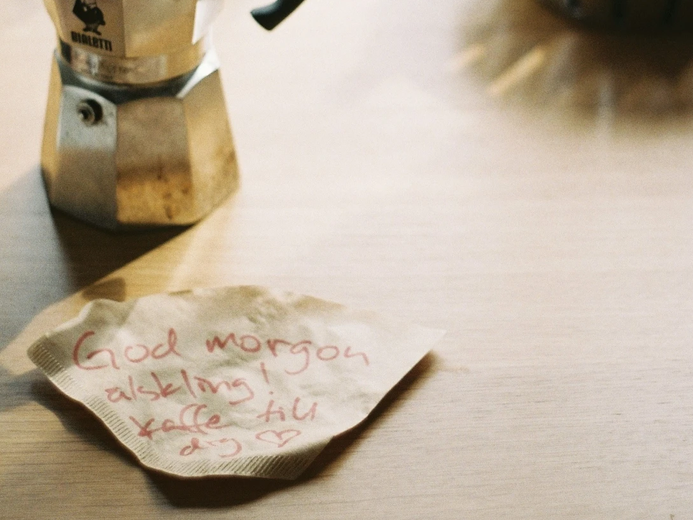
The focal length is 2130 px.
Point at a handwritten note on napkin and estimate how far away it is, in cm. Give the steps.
Location: (229, 374)
Endpoints: (46, 374), (429, 350)
Size in the image = √((429 - 46)² + (374 - 350)²) = 384 px
True size ≈ 16.2 cm
Distance from the camera = focal length · true size / size in the image = 2130 · 16.2 / 384 = 89.9 cm
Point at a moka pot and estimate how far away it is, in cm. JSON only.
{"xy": [147, 2], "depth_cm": 89.7}
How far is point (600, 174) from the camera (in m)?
1.000
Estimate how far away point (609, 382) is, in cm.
90.5
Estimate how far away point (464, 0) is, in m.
1.108
